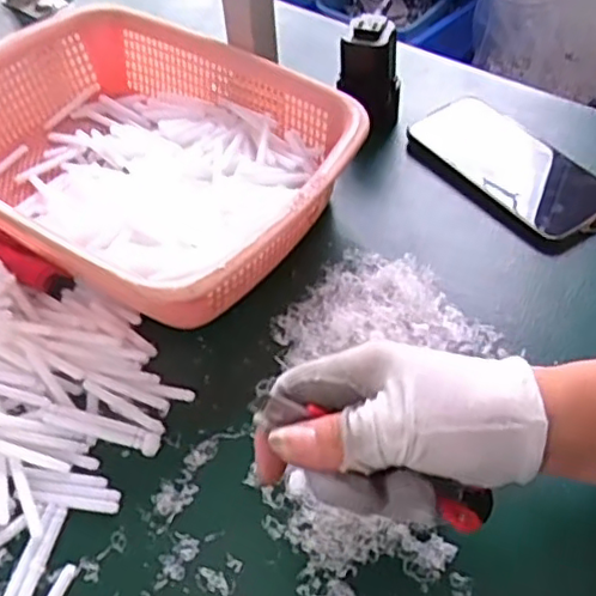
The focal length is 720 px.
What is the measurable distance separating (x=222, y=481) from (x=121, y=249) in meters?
0.162

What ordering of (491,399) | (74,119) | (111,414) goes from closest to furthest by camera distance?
1. (491,399)
2. (111,414)
3. (74,119)

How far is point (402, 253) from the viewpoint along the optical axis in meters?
0.495

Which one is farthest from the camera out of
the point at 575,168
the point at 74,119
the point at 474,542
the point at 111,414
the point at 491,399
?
the point at 74,119

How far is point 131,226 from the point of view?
0.478m

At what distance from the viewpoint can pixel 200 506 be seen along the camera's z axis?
39.4 centimetres

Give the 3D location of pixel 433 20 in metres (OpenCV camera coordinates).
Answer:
(0.289, -0.589, 1.511)

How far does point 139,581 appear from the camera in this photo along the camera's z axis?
37.2 centimetres

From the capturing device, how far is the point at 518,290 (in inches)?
18.62

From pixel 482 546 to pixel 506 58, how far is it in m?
1.354

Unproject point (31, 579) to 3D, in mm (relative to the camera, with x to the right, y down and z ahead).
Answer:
(-135, 143, 373)

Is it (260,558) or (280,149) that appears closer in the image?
(260,558)

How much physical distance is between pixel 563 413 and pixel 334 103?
0.946ft

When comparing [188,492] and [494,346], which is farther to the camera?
[494,346]

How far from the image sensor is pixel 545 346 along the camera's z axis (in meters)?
0.445

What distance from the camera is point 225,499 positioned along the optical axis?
395 mm

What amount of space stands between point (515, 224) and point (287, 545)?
27.4 centimetres

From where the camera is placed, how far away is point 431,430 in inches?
11.47

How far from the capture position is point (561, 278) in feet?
1.569

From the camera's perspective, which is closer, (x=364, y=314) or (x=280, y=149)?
(x=364, y=314)

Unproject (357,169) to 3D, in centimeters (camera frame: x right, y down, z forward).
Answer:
(4.8, -10.3, 57.4)

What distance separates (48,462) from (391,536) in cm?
19.5

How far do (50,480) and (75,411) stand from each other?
42 mm
